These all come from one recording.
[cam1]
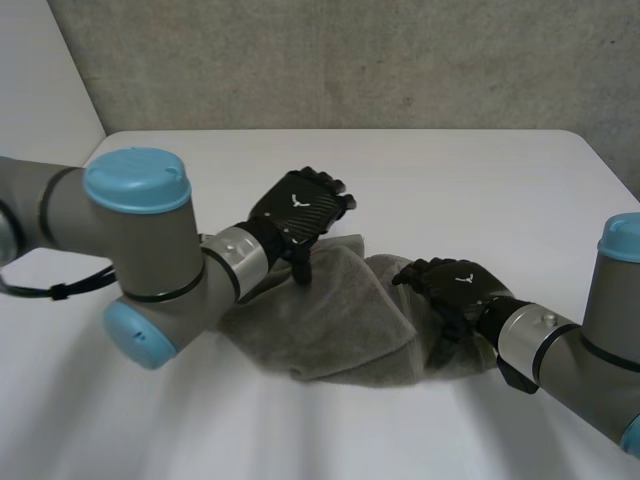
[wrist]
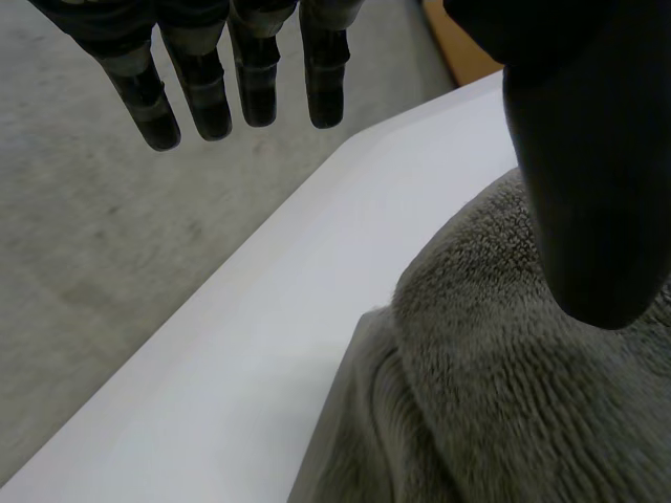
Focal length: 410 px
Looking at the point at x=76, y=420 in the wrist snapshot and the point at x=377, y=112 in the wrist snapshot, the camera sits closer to the point at x=76, y=420 in the wrist snapshot.
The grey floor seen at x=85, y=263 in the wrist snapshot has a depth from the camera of 21.5 inches.
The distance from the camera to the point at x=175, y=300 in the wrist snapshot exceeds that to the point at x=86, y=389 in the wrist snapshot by 3.7 inches.
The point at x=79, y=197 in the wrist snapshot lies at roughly 21.6 inches from the camera.
